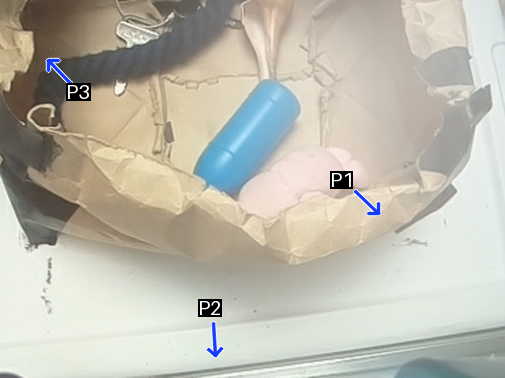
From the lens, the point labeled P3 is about 30 cm away.
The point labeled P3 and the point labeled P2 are 23 cm apart.
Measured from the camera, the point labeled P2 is 28 cm away.
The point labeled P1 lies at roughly 20 cm from the camera.
